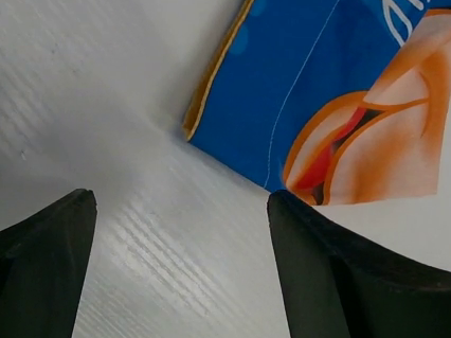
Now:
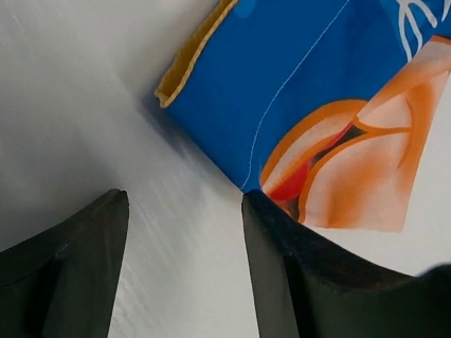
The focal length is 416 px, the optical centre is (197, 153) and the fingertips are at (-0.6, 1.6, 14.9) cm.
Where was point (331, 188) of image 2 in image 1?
[355, 168]
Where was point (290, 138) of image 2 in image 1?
[303, 136]
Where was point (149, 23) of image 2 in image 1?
[167, 76]
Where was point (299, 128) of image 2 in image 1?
[308, 127]
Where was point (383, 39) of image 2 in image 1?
[372, 33]
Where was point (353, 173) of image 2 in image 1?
[375, 150]
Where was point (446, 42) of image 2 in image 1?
[445, 13]
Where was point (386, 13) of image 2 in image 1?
[371, 10]
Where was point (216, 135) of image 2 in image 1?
[235, 150]
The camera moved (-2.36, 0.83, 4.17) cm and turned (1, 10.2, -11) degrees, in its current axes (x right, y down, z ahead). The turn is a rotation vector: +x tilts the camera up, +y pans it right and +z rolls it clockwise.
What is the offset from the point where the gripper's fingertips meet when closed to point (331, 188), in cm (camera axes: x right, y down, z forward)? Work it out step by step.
Same point in image 1: (355, 168)
Lens distortion: small
With the camera's turn undone = (355, 168) rotated by (-1, -10.2, 11) degrees = (269, 196)
Parallax in x = 269 - 331 = -62 px
Pixels from centre = 269 - 197 = 72 px
Depth = (focal length * move right - pixels from centre * move ahead) / parallax = (416 * (-2.36) - 72 * 4.17) / (-62) = (-981.76 - 300.24) / (-62) = -1282 / (-62) = 20.7 cm
Right of the camera = (x - centre x) * depth / focal length = (331 - 197) * 20.7 / 416 = 6.7 cm
Down from the camera = (y - centre y) * depth / focal length = (188 - 153) * 20.7 / 416 = 1.7 cm
From the fingertips = (right, down, depth) - fingertips = (6.7, 1.7, 20.7) - (-0.6, 1.6, 14.9) = (7.3, 0.1, 5.8) cm
Between the fingers? no
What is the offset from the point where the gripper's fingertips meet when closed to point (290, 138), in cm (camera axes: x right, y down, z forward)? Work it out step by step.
Same point in image 1: (303, 136)
Lens distortion: small
With the camera's turn undone = (303, 136) rotated by (-1, -10.2, 11) degrees = (228, 157)
Parallax in x = 228 - 290 = -62 px
Pixels from centre = 228 - 197 = 31 px
Depth = (focal length * move right - pixels from centre * move ahead) / parallax = (416 * (-2.36) - 31 * 4.17) / (-62) = (-981.76 - 129.27) / (-62) = -1111.03 / (-62) = 17.9 cm
Right of the camera = (x - centre x) * depth / focal length = (290 - 197) * 17.9 / 416 = 4.0 cm
Down from the camera = (y - centre y) * depth / focal length = (138 - 153) * 17.9 / 416 = -0.6 cm
From the fingertips = (right, down, depth) - fingertips = (4.0, -0.6, 17.9) - (-0.6, 1.6, 14.9) = (4.6, -2.2, 3.0) cm
Between the fingers? no
